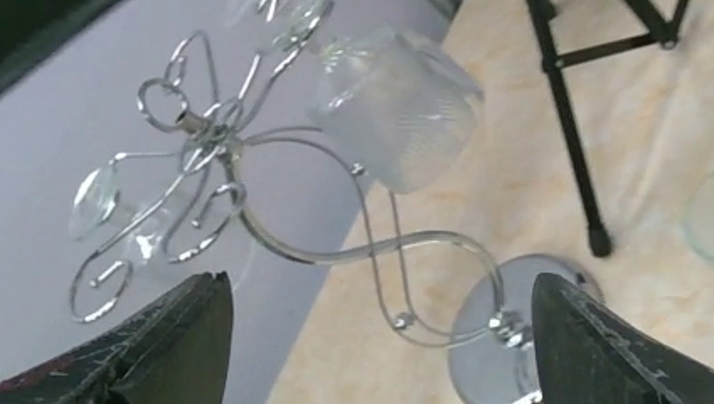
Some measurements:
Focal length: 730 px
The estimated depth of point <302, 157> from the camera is 927 mm.
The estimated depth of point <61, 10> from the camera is 172 mm.
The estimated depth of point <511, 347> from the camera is 587 mm.
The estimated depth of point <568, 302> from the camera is 120 mm.
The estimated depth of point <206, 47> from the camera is 853 mm.
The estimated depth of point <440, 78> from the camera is 387 mm.
